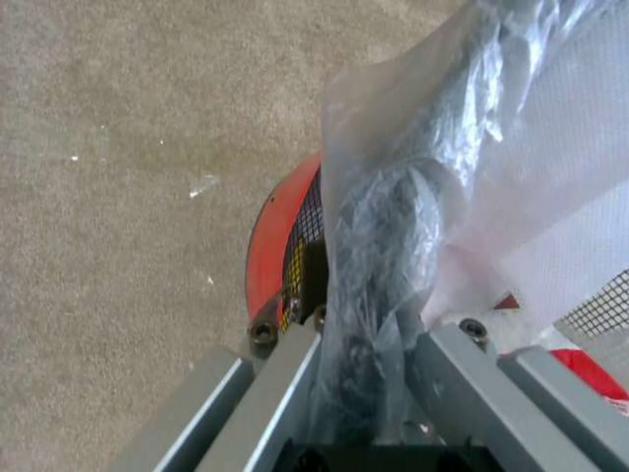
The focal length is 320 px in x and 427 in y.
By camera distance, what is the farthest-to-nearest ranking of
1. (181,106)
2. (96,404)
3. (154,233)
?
1. (181,106)
2. (154,233)
3. (96,404)

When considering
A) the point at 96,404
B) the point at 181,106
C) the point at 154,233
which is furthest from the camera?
the point at 181,106

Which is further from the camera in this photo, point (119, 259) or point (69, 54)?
point (69, 54)

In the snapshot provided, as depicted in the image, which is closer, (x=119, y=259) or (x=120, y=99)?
(x=119, y=259)

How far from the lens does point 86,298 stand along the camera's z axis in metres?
0.33

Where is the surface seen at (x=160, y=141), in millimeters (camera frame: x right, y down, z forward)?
(-186, -86, 391)

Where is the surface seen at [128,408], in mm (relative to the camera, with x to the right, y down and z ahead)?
(-185, 130, 320)

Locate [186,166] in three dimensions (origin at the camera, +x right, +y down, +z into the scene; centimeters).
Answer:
(-15.3, -6.3, 39.0)

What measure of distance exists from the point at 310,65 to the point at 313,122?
7.3 cm

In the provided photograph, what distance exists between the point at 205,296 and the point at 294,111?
232 millimetres

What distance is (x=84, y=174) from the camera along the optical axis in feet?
1.19

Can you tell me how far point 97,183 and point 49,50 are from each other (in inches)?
5.73

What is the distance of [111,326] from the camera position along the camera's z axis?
0.33 metres

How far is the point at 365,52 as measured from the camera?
551mm

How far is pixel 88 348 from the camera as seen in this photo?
32.3 centimetres

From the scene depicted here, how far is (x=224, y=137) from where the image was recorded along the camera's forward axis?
1.357 feet

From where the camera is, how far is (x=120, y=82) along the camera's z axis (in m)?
0.41

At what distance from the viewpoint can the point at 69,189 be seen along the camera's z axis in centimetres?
35.3

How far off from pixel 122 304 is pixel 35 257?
9.3 centimetres

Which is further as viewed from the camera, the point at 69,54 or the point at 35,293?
the point at 69,54

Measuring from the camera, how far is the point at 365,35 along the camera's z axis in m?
0.56

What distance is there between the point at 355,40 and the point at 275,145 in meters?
0.23

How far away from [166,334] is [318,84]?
337 millimetres
